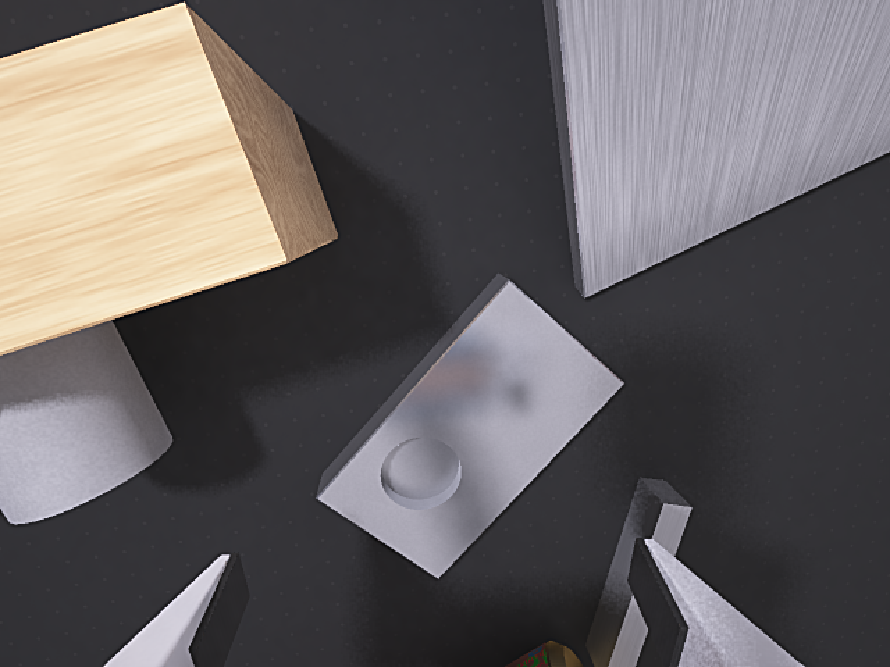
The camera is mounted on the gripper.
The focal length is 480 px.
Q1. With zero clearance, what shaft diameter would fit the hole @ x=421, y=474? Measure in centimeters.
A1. about 2.5 centimetres

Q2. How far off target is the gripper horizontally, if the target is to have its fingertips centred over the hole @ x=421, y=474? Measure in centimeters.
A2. about 0.4 centimetres

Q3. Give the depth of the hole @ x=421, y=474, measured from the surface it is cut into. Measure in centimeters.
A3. about 0.6 centimetres

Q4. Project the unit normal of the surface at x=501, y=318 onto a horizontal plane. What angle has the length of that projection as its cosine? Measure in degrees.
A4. about 90°

